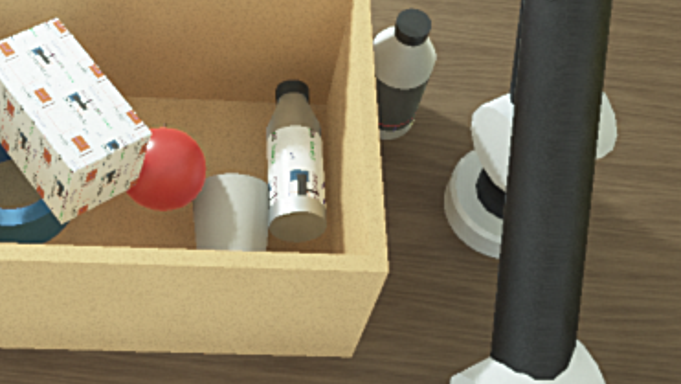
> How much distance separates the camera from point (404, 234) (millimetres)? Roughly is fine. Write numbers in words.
one thousand twenty-seven millimetres
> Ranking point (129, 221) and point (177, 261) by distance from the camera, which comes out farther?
point (129, 221)
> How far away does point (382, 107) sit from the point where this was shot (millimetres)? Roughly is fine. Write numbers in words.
one thousand twenty-seven millimetres
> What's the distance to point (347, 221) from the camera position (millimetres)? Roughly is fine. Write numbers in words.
nine hundred twenty-three millimetres
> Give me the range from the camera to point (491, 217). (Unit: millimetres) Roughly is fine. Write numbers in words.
one thousand seven millimetres
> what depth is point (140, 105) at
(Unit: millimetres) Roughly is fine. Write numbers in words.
one thousand forty-four millimetres
